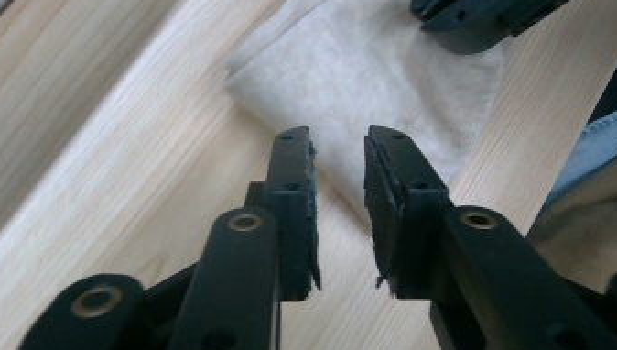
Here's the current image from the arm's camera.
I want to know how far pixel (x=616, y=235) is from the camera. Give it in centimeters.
It's 22.9 cm away.
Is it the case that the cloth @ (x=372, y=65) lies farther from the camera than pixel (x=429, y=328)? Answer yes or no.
no
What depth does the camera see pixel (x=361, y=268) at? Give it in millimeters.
The camera is 162 mm from pixel (x=361, y=268).
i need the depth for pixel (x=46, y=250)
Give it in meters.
Approximately 0.139 m.
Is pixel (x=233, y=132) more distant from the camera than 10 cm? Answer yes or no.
yes
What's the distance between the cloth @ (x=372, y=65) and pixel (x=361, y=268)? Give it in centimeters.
Around 8.0 cm.
